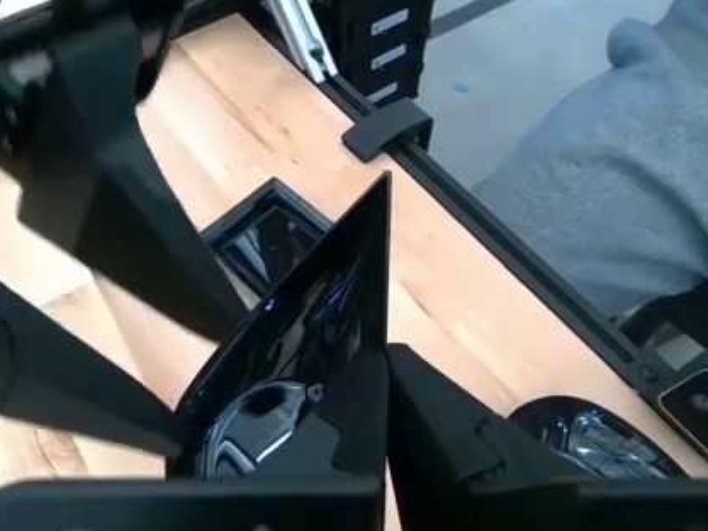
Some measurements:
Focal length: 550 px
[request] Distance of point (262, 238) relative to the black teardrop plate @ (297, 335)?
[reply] approx 7.7 in
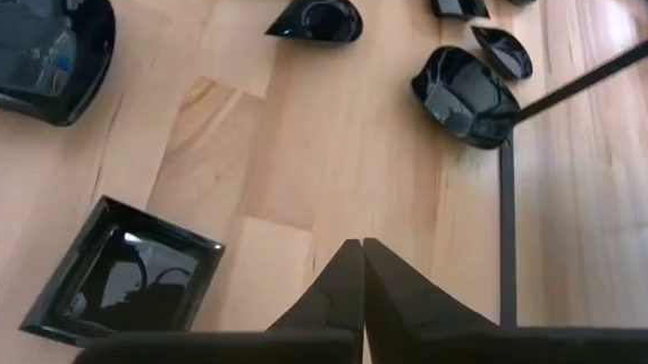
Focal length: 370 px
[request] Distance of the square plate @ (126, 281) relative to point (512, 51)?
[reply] approx 14.5 in
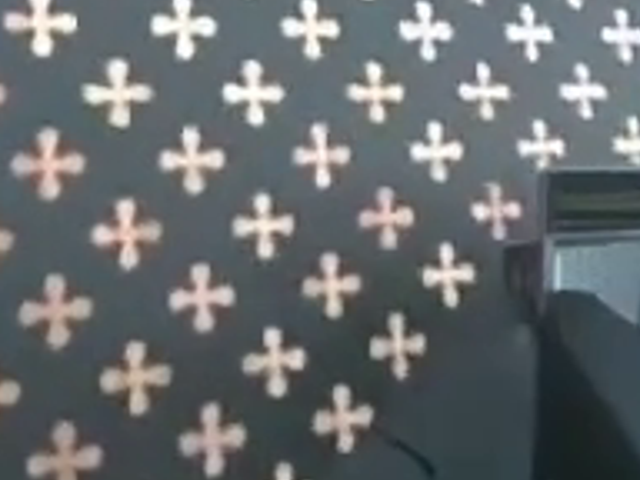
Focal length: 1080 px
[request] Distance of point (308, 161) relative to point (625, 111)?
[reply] approx 1.9 in
